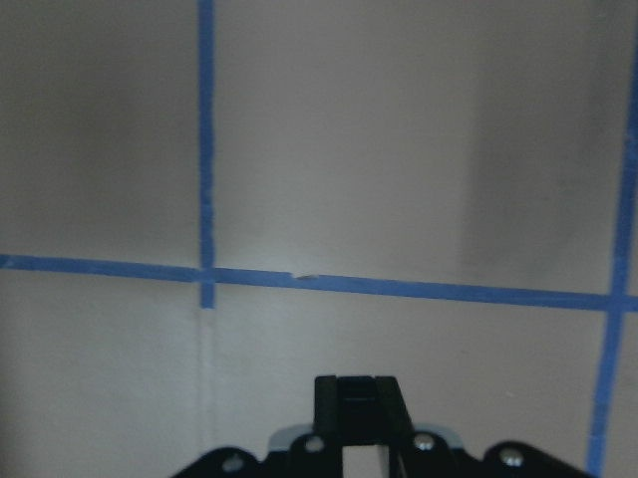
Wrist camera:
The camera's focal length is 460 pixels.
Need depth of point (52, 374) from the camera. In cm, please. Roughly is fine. 32 centimetres.
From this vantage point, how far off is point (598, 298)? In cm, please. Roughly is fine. 27 centimetres.
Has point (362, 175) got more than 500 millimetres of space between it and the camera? No.
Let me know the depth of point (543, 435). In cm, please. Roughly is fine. 29 centimetres.
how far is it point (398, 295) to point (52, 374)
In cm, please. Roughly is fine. 25 centimetres.
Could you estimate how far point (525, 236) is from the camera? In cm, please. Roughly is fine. 27 centimetres.
